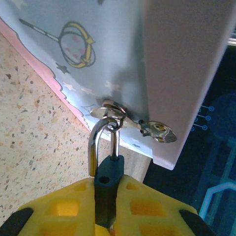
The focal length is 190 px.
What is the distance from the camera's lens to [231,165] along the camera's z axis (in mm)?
659

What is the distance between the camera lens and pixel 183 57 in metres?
0.04

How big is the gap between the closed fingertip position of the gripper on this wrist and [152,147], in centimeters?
3.5

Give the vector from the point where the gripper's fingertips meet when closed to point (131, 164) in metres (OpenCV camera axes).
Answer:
(0.031, 0.057, 0.287)

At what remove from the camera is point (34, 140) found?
0.350 ft

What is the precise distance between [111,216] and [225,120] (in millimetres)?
717

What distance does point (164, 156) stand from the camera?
11.7 centimetres

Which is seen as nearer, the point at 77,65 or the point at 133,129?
the point at 77,65

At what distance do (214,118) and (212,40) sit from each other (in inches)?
29.28

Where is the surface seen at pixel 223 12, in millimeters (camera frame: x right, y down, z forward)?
(17, -17, 32)

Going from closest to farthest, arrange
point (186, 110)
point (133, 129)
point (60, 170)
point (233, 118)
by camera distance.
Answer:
1. point (186, 110)
2. point (133, 129)
3. point (60, 170)
4. point (233, 118)

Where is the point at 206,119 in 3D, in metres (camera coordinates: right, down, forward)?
(0.317, 0.006, 0.711)

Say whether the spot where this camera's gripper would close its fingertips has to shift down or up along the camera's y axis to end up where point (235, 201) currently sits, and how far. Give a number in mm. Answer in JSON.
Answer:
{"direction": "down", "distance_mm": 231}

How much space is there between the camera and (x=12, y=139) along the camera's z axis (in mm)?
92

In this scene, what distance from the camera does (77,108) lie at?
111mm

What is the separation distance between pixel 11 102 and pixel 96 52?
0.180ft

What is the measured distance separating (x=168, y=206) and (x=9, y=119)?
0.08m

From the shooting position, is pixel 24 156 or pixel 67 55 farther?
pixel 24 156

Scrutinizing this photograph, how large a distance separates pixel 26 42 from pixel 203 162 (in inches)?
28.45

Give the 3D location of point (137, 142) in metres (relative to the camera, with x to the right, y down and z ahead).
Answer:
(0.011, 0.014, 0.113)

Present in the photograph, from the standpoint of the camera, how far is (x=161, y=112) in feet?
0.22

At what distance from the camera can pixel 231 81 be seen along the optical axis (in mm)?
716

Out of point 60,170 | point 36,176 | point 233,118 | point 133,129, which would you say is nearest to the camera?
point 133,129

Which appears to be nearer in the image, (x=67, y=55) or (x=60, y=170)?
(x=67, y=55)

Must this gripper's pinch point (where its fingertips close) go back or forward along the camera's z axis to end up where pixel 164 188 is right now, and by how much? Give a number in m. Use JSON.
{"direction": "forward", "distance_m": 0.604}

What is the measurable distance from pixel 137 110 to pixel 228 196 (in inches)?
28.13

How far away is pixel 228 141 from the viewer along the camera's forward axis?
0.68 metres
